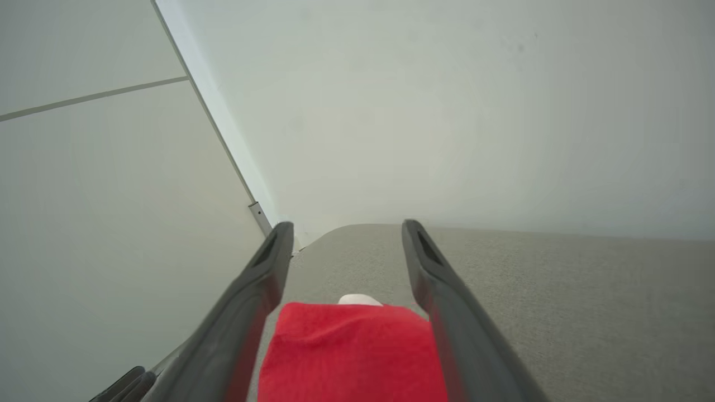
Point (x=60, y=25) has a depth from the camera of 21 inches.
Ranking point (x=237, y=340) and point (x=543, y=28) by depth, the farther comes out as point (x=543, y=28).
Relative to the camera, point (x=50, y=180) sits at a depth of 21 inches.
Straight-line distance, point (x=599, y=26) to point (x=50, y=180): 38 inches.
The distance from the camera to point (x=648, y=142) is 12 inches.
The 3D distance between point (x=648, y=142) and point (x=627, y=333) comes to 10 inches.
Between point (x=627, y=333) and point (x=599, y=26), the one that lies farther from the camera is point (x=599, y=26).
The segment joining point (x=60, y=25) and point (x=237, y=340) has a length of 33 inches.
